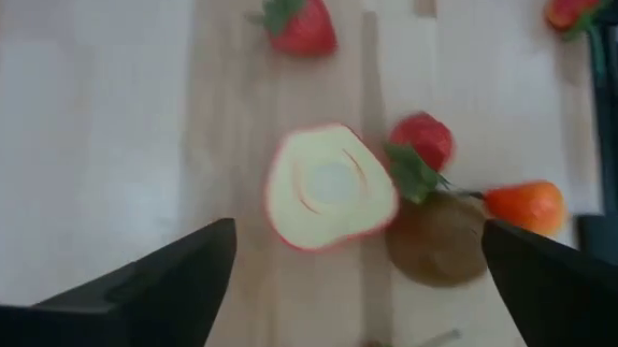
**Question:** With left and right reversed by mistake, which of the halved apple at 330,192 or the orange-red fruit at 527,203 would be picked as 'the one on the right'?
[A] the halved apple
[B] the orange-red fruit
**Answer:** A

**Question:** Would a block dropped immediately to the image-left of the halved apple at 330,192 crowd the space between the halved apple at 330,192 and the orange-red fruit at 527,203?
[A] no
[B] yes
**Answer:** A

